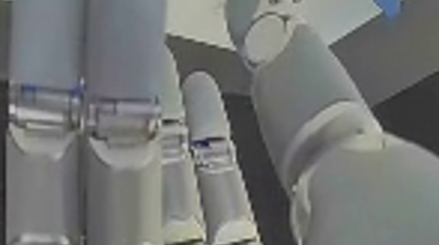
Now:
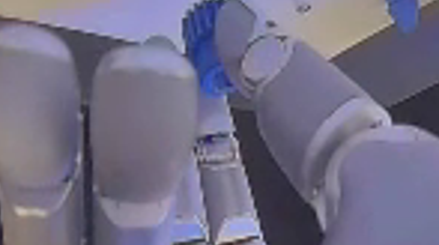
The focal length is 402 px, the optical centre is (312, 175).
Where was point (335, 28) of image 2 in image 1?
[330, 16]
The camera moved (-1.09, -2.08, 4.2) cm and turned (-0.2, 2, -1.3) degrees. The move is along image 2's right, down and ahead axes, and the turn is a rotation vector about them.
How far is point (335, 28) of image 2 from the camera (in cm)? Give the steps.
Same point in image 1: (330, 16)
Lens distortion: too large to triangulate
Estimated depth ≈ 28.9 cm
